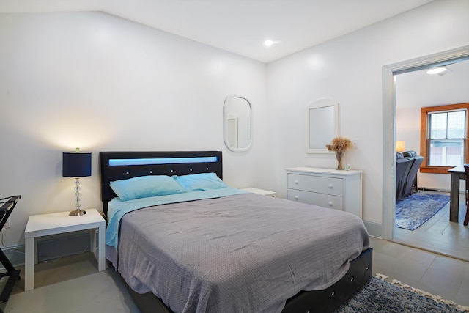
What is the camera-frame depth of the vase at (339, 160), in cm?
342.2
